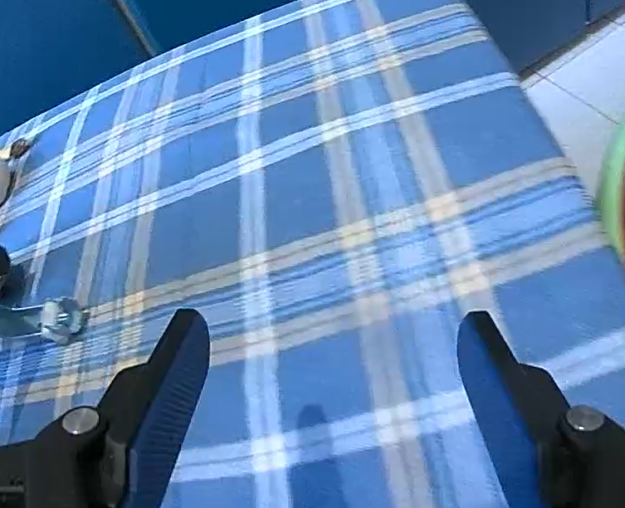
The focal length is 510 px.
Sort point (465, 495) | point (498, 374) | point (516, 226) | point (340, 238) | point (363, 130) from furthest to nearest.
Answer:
1. point (363, 130)
2. point (340, 238)
3. point (516, 226)
4. point (465, 495)
5. point (498, 374)

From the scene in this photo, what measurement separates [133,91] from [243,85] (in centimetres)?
11.2

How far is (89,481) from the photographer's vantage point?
71 mm

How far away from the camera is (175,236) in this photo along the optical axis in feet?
0.841

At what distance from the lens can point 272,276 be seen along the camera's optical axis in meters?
0.220

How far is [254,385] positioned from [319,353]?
0.094ft

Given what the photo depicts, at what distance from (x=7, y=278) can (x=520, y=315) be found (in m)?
0.302

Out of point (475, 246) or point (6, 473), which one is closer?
point (6, 473)

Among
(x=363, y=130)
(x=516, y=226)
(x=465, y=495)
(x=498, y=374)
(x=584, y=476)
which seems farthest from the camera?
(x=363, y=130)

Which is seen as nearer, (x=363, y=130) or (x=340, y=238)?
(x=340, y=238)

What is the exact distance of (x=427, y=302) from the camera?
188 millimetres

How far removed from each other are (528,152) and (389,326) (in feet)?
0.327

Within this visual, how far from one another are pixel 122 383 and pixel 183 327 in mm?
24

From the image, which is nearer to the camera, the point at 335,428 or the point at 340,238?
the point at 335,428

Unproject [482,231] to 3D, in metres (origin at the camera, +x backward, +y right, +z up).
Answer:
(-0.196, 0.068, 0.008)

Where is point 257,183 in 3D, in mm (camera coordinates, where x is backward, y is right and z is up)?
(-256, -28, 36)

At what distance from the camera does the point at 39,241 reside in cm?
30.3

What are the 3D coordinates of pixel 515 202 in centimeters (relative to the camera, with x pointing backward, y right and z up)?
(-19.7, 8.4, 2.0)

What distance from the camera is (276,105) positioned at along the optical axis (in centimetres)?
28.8

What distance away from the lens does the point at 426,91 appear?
0.822ft

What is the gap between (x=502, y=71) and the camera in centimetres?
24.3

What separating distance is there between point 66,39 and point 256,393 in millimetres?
557

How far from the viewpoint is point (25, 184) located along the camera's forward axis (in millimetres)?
354
